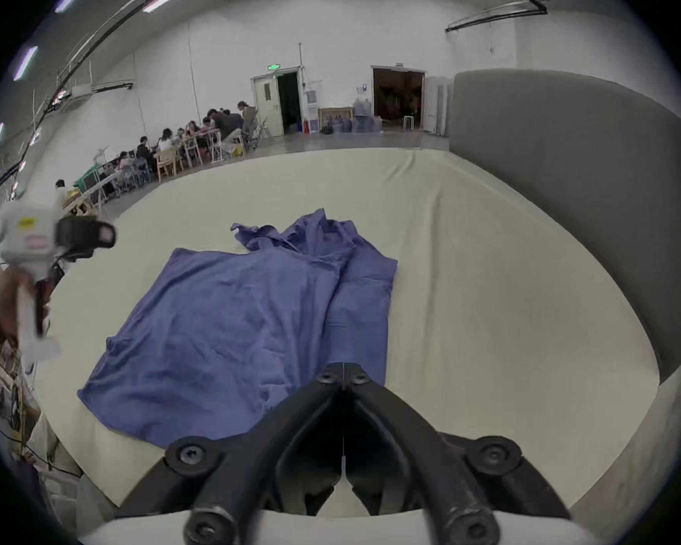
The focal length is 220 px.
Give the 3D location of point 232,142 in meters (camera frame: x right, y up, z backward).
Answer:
(-2.308, 2.759, -3.774)

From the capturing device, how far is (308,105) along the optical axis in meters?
5.095

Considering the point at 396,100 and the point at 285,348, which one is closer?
the point at 285,348

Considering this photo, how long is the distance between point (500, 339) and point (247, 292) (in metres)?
0.359

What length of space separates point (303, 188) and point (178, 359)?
0.584m

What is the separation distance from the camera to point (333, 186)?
650 mm

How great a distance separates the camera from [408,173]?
723 millimetres

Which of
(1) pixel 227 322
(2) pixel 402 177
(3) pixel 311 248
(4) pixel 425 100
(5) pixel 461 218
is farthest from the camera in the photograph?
(4) pixel 425 100

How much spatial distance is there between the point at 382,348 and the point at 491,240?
1.152ft

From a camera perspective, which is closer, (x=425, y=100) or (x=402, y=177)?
(x=402, y=177)

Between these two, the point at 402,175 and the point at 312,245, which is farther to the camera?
the point at 402,175

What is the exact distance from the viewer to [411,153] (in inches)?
39.10

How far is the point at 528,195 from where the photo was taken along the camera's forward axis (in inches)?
21.97

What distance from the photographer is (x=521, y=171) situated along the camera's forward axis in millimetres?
567

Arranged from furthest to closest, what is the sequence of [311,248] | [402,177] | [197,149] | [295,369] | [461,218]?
[197,149] > [402,177] > [461,218] > [311,248] > [295,369]

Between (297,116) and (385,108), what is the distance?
9.205 feet

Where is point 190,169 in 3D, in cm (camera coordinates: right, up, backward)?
(-351.2, 238.3, -395.9)

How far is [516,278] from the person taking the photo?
309mm

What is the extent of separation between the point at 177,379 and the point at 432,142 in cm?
575.8

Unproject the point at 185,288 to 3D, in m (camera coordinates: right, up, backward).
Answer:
(-0.267, -0.028, -0.317)

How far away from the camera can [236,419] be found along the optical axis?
0.599 ft

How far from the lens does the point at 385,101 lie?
5410 millimetres

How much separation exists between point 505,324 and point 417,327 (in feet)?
0.445
